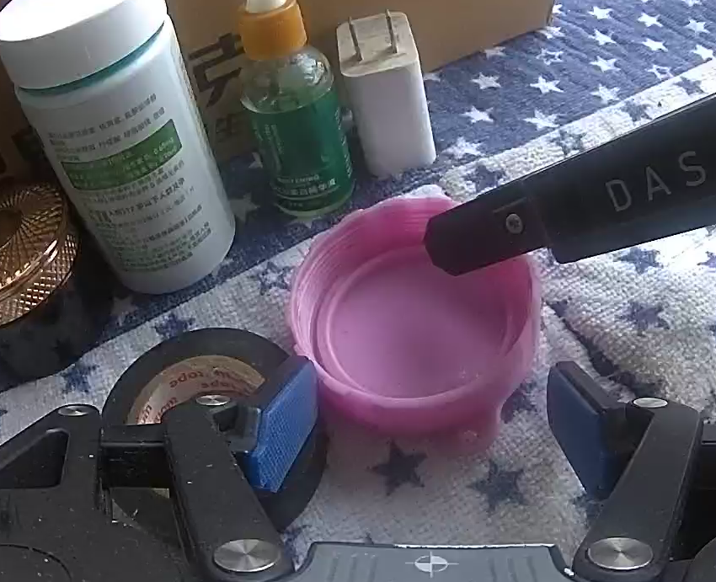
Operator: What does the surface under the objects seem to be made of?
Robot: Soft woven fabric
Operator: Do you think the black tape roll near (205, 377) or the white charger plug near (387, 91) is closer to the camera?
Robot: The black tape roll.
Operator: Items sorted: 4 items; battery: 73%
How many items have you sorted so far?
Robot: 4 items
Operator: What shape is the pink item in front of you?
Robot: It is round and shallow, like a dish.
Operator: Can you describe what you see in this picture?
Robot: My gripper is open over a star-patterned cloth holding a pink lid-like item, a roll of tape, a white charger plug and a couple of bottles.
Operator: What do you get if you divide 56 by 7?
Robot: Dividing 56 by 7 gives 8.
